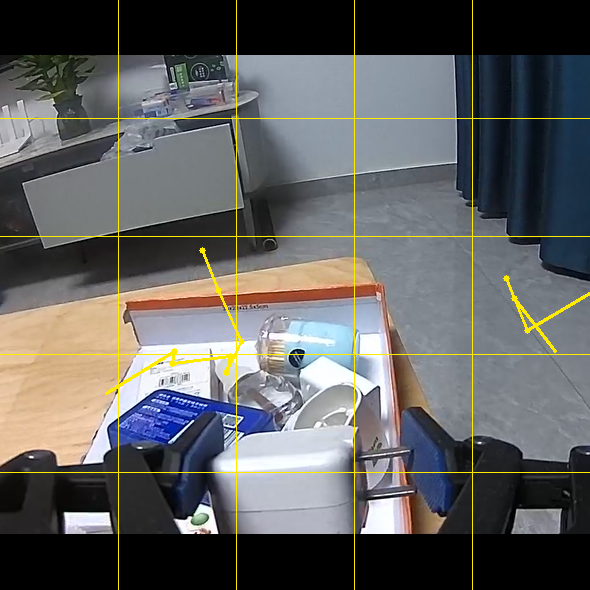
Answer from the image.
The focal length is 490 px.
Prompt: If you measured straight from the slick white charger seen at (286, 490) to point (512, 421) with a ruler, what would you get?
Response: Around 0.793 m, point to point.

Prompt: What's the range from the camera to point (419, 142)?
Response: Estimated at 1.732 m.

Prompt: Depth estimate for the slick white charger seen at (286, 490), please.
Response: 0.109 m.

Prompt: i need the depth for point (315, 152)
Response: I'd estimate 1.733 m.

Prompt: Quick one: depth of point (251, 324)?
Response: It's roughly 0.418 m from the lens.

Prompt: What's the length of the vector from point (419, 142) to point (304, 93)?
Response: Best guess: 0.462 m.

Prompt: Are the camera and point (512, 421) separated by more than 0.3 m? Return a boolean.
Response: true

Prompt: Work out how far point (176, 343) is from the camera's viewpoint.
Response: Depth: 0.437 m.

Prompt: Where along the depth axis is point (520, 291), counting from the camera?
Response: Roughly 1.124 m from the viewpoint.

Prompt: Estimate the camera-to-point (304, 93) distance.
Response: 1.613 m or so.

